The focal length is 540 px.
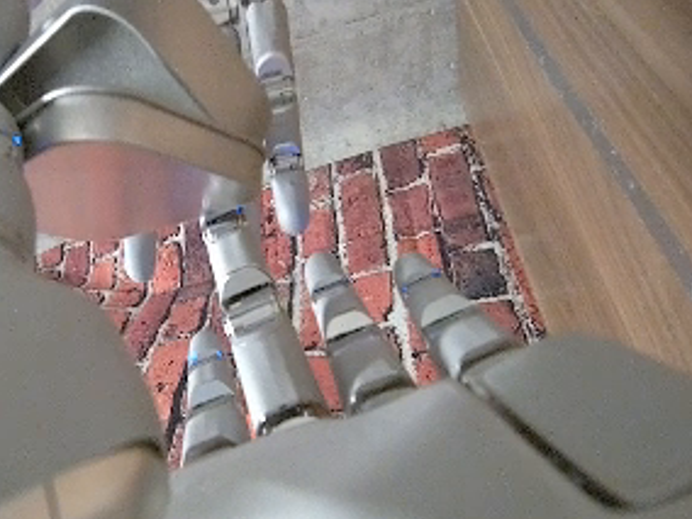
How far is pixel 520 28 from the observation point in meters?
0.575

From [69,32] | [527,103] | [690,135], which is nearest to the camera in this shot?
[69,32]

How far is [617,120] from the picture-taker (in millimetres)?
397

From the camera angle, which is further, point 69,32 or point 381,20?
point 381,20

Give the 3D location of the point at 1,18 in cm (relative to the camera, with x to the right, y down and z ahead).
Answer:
(-10.6, -6.9, 15.0)

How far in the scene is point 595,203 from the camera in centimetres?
45.0

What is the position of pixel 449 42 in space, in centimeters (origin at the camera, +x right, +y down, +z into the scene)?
(14.3, -30.3, 90.6)

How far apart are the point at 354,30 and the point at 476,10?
198 millimetres

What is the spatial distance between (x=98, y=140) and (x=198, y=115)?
0.028 metres

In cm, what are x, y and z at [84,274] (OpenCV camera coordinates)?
(-49.1, 2.4, 93.1)

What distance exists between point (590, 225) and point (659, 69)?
144mm

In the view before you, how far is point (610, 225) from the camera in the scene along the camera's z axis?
430mm

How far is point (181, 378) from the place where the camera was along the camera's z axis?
65.5 cm

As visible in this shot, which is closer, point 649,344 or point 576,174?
point 649,344

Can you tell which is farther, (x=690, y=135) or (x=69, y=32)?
(x=690, y=135)

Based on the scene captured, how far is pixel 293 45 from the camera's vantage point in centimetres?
87.6

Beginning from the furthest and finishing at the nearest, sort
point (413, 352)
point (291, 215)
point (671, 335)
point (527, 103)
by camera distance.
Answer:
point (413, 352) → point (527, 103) → point (671, 335) → point (291, 215)

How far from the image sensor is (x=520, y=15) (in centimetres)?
56.9

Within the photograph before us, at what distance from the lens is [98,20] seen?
0.427 ft

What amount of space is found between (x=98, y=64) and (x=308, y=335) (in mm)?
586

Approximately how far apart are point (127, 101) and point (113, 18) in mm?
18

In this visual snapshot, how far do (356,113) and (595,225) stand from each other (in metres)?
0.570

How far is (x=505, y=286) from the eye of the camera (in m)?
0.699
